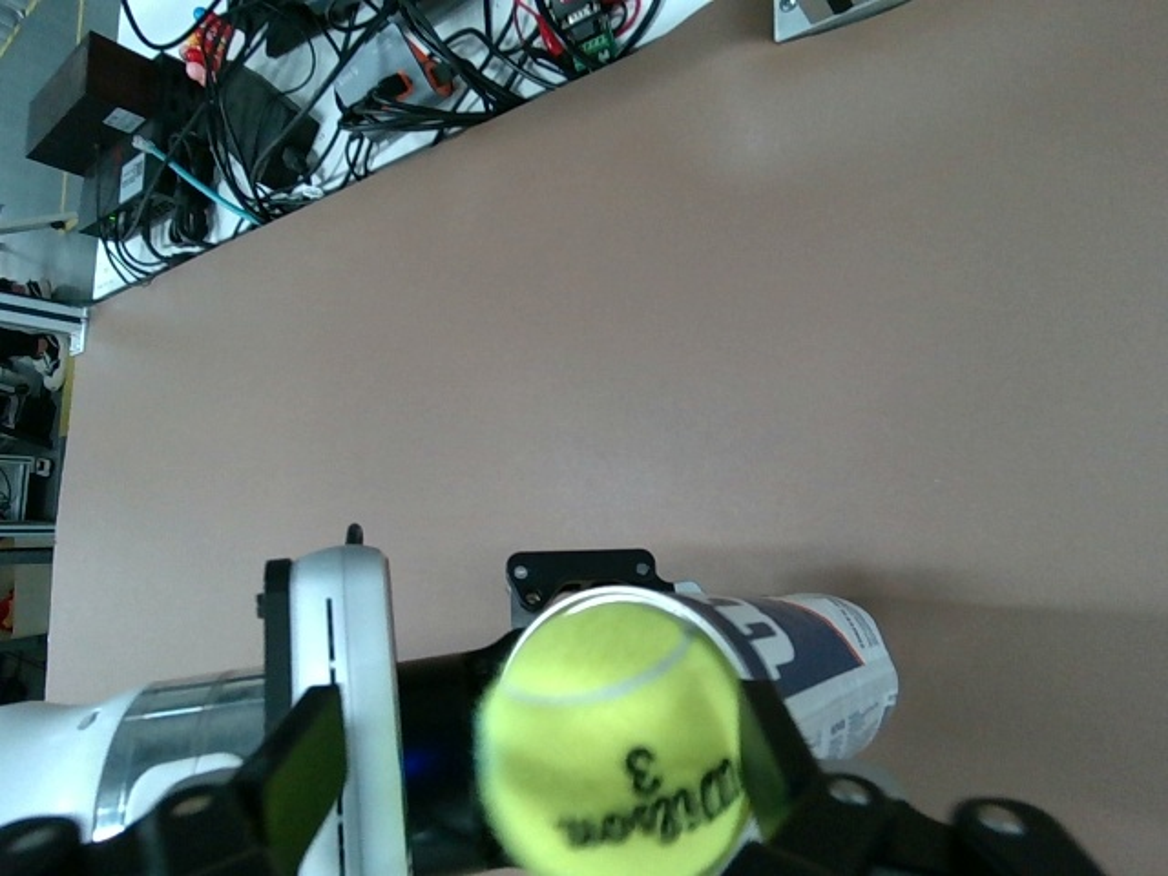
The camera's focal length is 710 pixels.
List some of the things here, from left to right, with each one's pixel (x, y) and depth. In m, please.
1. silver metal object: [24, 312]; 1.007 m
2. black cable: [221, 137]; 0.775 m

